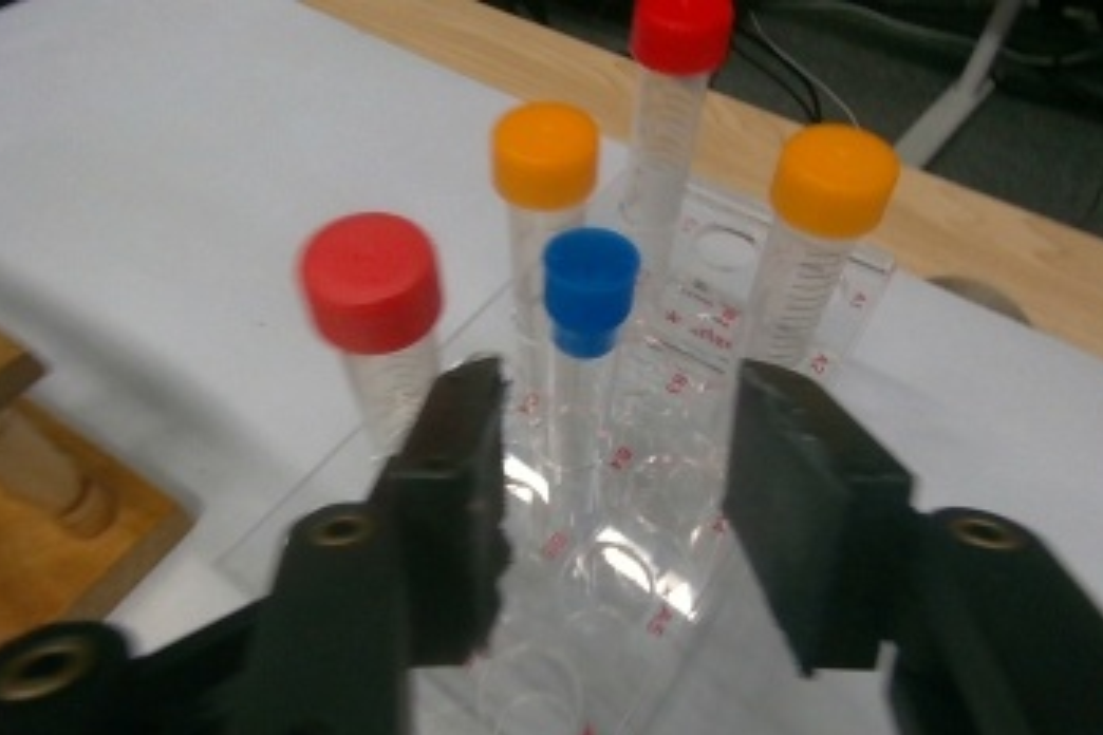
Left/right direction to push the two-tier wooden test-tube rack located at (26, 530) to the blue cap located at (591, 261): right.
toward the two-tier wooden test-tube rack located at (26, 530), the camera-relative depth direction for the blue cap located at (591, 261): farther
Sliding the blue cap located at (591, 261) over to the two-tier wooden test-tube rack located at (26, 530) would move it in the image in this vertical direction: down.
